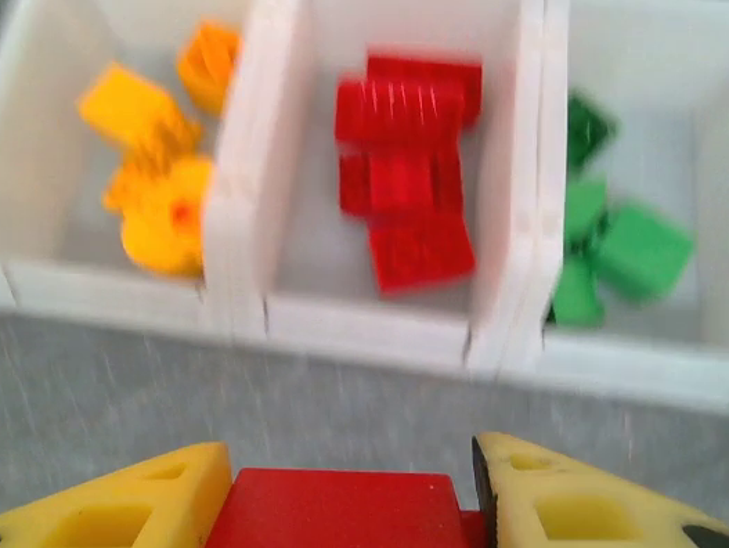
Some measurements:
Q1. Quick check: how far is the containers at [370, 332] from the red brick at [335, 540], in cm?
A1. Approx. 16.8 cm

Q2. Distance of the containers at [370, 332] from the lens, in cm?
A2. Approx. 23.9 cm

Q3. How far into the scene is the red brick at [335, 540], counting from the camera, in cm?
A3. Approx. 7.1 cm

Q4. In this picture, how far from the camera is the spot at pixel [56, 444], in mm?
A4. Approx. 266 mm

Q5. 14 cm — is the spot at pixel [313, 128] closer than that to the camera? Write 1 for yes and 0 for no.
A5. 0

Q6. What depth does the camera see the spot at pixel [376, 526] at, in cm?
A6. Approx. 7.4 cm

